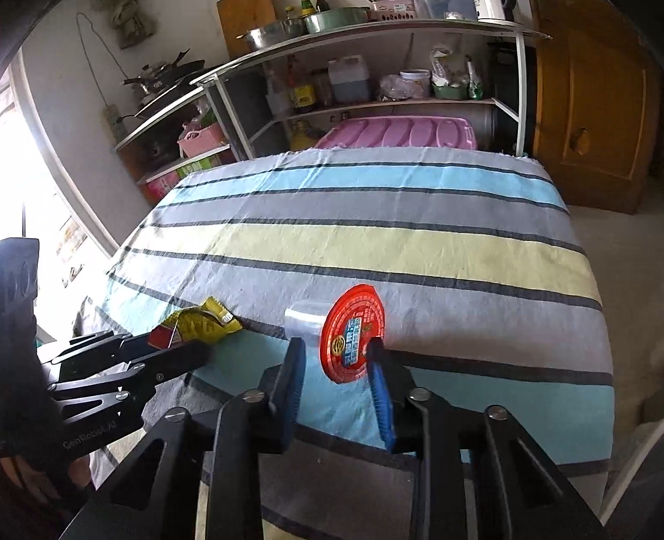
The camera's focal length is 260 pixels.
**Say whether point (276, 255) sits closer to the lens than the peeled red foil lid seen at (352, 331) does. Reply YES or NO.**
NO.

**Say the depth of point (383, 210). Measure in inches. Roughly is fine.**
8 inches or so.

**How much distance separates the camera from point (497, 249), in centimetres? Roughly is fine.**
Looks like 15 centimetres.

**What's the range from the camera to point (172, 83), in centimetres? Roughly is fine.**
Looks like 69 centimetres.

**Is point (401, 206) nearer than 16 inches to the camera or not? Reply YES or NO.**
YES.

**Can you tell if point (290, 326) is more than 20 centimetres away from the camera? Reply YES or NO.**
NO.

